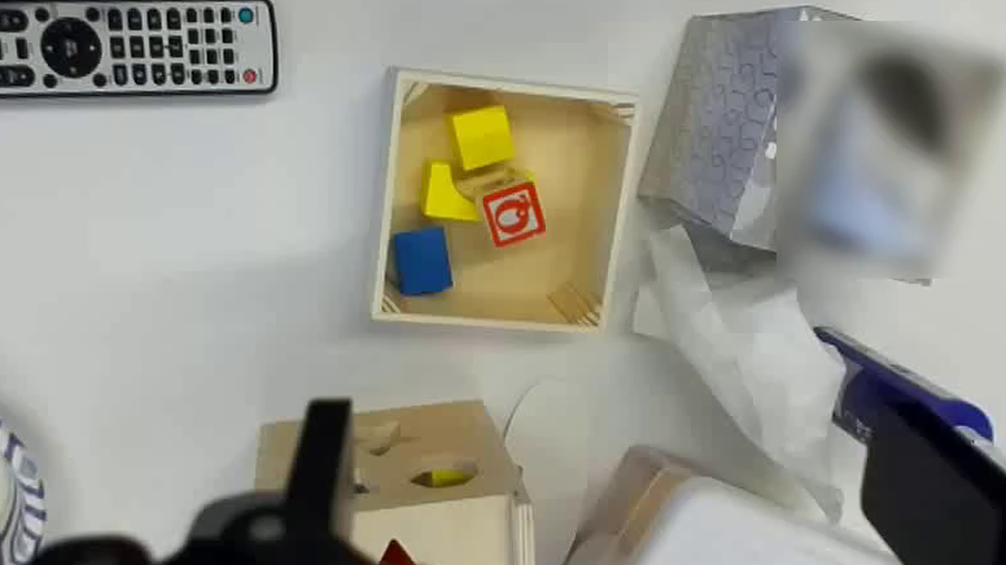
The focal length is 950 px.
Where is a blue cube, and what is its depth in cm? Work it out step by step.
Location: (421, 259)
Endpoints: (414, 230), (425, 296)
Apparent span = sqrt((425 - 414)^2 + (296 - 230)^2) = 67 px
Physical span: about 3.8 cm
Depth = focal length * physical span / apparent span = 950 * 3.8 / 67 = 53.9 cm
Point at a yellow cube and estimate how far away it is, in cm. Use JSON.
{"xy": [480, 138], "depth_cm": 50.4}
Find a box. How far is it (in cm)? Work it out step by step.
Location: (576, 193)
Endpoints: (489, 326), (517, 83)
Apparent span = sqrt((517 - 489)^2 + (326 - 83)^2) = 245 px
Physical span: about 14.1 cm
Depth = focal length * physical span / apparent span = 950 * 14.1 / 245 = 54.7 cm
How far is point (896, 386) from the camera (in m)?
0.488
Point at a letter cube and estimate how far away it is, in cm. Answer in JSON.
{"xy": [514, 215], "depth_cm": 50.0}
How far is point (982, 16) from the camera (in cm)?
56.9
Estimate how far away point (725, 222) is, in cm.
44.9
